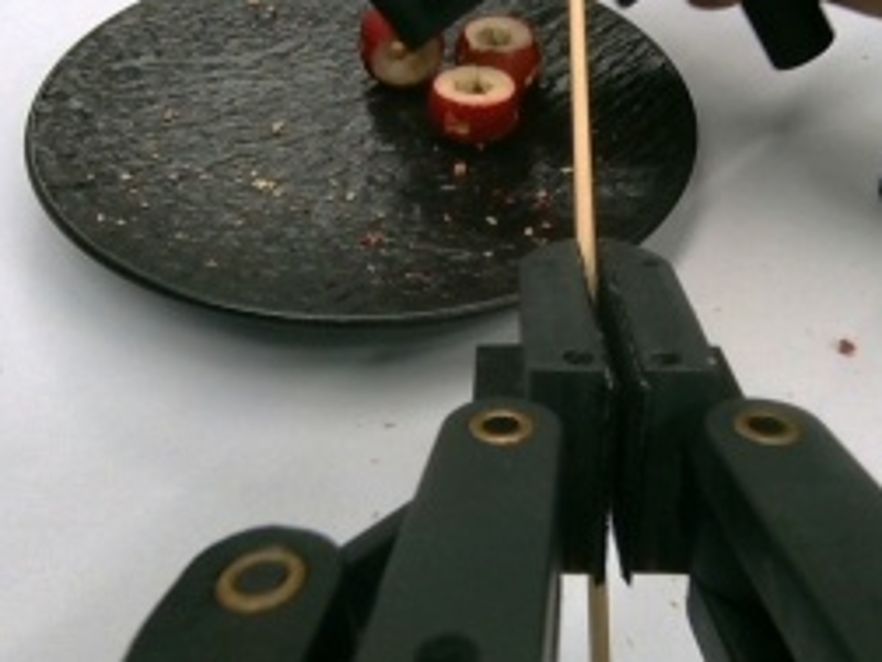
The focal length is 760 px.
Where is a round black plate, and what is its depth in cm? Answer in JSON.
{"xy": [250, 180], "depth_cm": 22.9}
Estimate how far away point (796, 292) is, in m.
0.228
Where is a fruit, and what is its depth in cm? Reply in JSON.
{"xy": [470, 96], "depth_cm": 24.2}
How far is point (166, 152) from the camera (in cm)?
23.0
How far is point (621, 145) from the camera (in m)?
0.247
